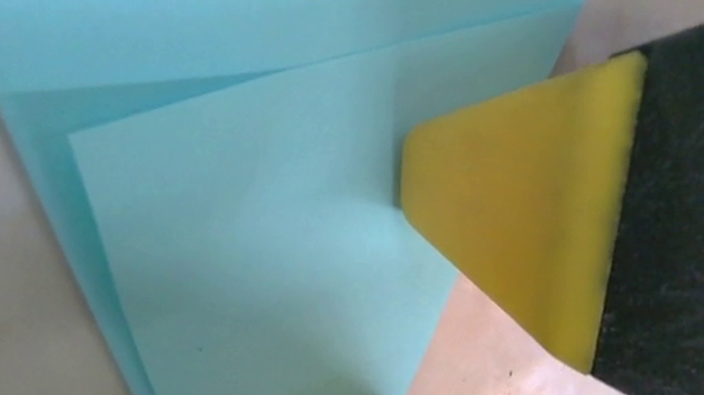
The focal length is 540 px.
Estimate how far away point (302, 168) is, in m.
0.077
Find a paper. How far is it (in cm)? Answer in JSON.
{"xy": [282, 293], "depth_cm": 7.8}
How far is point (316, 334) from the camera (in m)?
0.083
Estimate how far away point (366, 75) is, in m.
0.080
